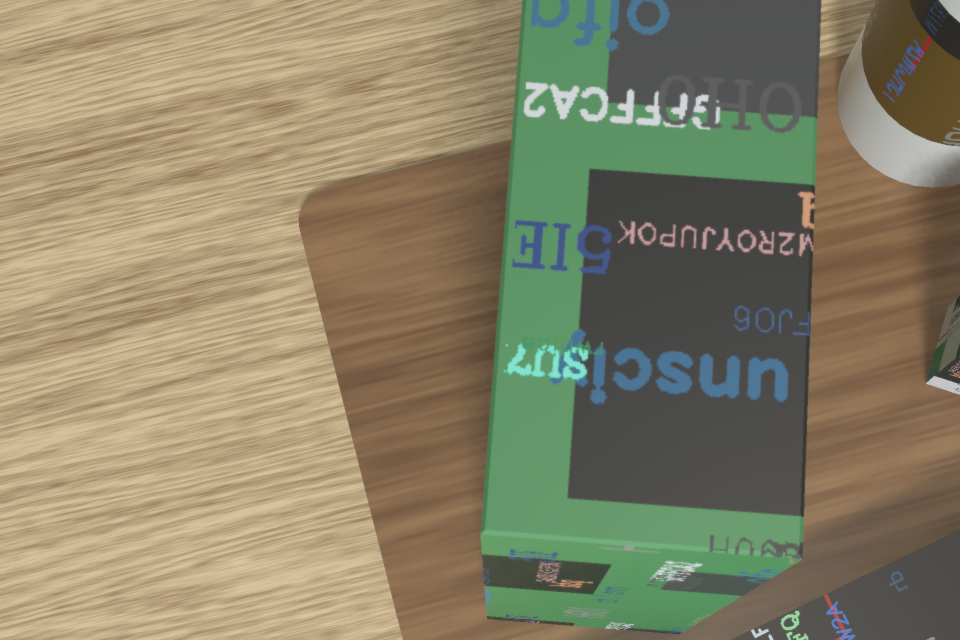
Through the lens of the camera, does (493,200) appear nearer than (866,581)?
No

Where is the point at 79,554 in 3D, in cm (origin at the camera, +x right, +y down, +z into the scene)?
(-12.6, 7.4, 54.4)

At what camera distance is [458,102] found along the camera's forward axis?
0.579 m

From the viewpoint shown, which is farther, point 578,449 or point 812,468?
point 812,468

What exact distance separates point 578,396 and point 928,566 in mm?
236

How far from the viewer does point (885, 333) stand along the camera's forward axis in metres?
0.557

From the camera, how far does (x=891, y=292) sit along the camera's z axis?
1.838 feet

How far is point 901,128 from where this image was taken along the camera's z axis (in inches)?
21.00

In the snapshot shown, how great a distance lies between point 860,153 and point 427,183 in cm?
14.3

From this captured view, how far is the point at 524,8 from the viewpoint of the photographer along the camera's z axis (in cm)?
34.5

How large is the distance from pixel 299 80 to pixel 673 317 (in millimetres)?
282

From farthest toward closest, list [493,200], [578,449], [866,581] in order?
[493,200] > [866,581] > [578,449]

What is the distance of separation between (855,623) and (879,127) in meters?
0.154

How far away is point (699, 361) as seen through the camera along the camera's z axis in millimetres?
327

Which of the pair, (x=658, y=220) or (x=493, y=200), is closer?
(x=658, y=220)

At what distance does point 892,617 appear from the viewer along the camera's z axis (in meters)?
0.519

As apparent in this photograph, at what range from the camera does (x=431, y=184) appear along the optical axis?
0.571 meters

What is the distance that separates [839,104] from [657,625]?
0.613 ft

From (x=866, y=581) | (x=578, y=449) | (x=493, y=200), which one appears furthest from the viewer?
(x=493, y=200)

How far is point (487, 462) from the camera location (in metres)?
0.324

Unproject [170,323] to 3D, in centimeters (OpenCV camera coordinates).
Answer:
(-10.1, 0.1, 56.2)

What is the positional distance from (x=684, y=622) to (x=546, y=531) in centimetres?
17.9

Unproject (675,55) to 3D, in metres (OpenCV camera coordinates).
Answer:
(0.039, -0.052, 0.342)
